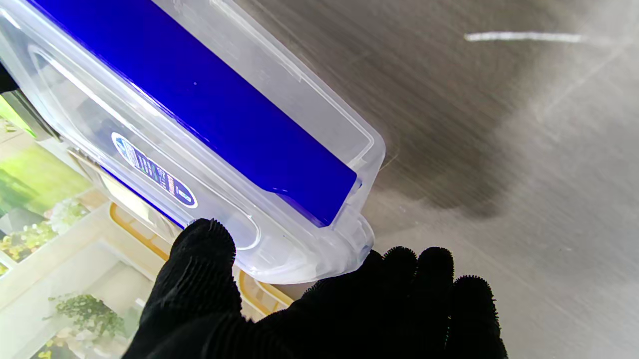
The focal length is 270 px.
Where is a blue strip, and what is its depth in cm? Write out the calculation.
Pixel: (258, 156)
Edge pixels: (174, 117), (221, 60)
Size in the image = sqrt((221 - 174)**2 + (117 - 60)**2) = 74 px
Actual size ~ 2.5 cm
Depth = focal length * actual size / size in the image = 270 * 2.5 / 74 = 9.1 cm
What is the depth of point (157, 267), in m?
0.49
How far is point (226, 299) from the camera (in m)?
0.08
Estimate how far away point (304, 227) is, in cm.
10.3
